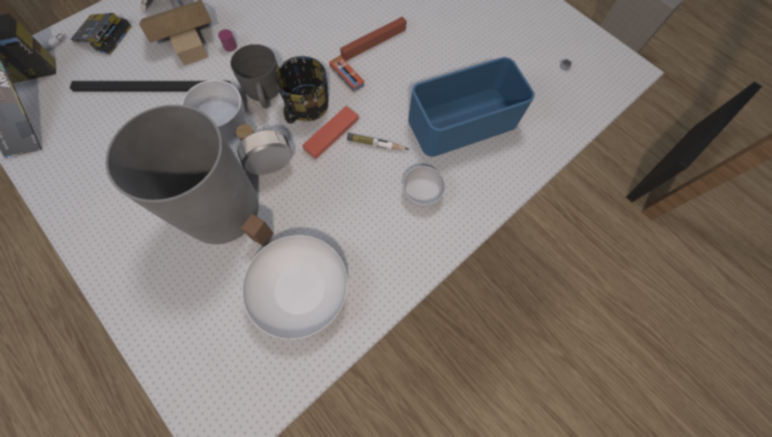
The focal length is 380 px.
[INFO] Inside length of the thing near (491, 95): 18.9 cm
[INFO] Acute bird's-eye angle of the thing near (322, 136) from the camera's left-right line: 49°
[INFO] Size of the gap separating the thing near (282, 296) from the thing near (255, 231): 1.6 cm
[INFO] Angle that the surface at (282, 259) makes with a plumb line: 58°
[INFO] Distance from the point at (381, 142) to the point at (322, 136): 10.8 cm
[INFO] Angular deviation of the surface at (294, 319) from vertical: 63°
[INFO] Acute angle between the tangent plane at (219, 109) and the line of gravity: 90°
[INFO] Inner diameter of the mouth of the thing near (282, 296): 15.3 cm
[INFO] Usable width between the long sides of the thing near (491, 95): 9.4 cm
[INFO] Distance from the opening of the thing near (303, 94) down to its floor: 6.8 cm
